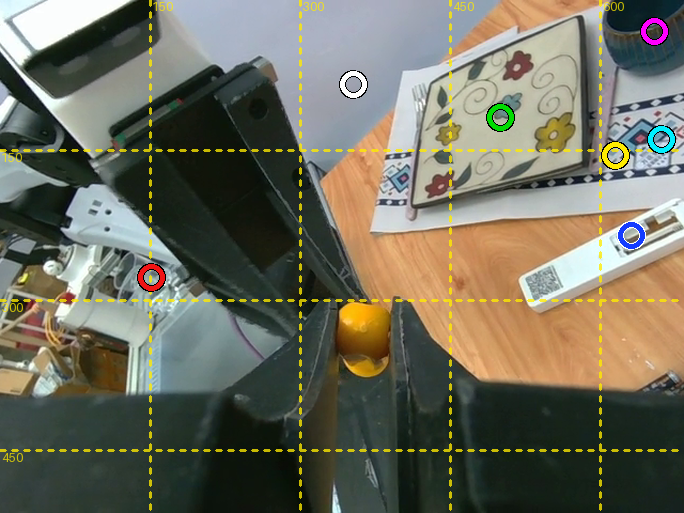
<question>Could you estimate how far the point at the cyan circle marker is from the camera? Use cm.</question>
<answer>40.9 centimetres</answer>
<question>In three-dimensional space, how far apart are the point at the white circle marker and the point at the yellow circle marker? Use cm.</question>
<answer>43.1 centimetres</answer>
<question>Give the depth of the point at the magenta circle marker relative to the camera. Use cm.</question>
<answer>39.1 centimetres</answer>
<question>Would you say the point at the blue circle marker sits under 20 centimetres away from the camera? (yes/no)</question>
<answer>no</answer>
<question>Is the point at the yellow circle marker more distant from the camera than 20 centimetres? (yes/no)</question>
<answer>yes</answer>
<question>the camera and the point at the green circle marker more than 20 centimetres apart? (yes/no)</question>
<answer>yes</answer>
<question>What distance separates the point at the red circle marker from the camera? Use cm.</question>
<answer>105.7 centimetres</answer>
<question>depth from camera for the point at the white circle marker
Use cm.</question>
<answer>73.7 centimetres</answer>
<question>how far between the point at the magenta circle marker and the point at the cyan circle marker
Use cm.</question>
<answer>9.5 centimetres</answer>
